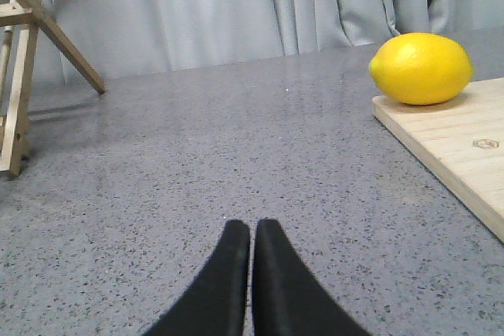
One statement says the lemon is right of the image centre; another says it is left. Which should be rejected, the first or the second? The second.
Is a right pan the correct fix for the lemon being off-centre? Yes.
